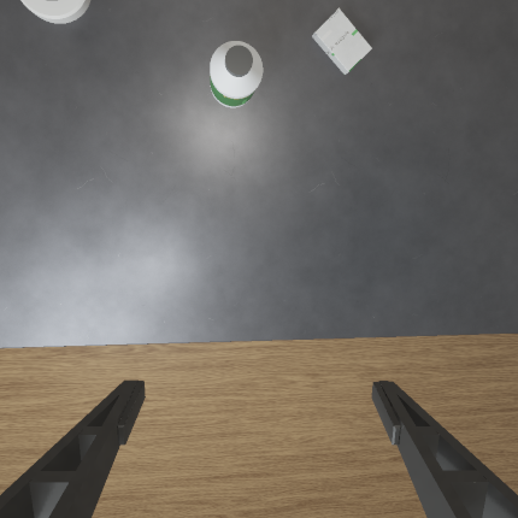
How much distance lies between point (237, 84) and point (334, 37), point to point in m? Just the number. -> 0.189
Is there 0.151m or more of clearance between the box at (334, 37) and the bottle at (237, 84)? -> No.
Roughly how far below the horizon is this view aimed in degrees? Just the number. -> 75
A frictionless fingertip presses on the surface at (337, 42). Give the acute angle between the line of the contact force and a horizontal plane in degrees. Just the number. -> 90
